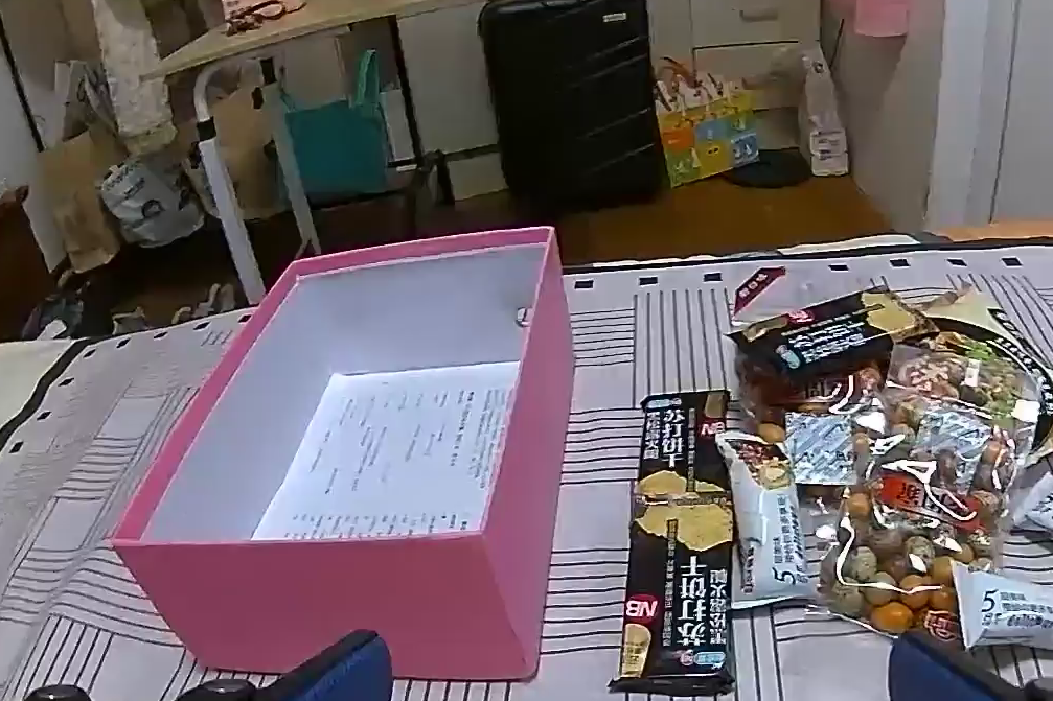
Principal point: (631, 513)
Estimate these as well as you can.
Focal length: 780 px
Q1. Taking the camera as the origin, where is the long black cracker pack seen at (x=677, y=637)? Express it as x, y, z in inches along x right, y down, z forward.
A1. (0.9, 3.3, 14.2)

